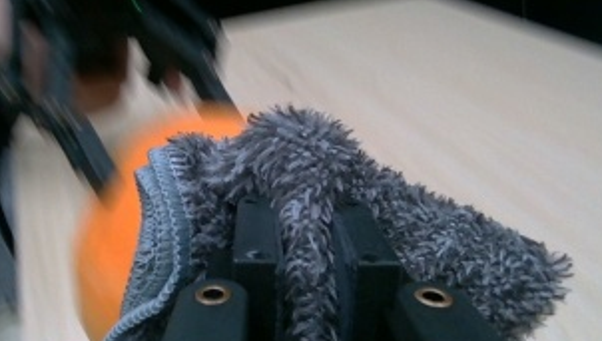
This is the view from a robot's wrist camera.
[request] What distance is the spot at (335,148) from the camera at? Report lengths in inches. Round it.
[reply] 4 in
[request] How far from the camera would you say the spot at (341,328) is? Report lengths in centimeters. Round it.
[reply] 8 cm
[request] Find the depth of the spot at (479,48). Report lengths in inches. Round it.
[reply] 21 in
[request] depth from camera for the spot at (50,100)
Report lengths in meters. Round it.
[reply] 0.18 m
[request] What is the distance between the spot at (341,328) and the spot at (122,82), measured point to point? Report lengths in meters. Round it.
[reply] 0.22 m
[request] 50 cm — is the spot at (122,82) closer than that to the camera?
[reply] yep
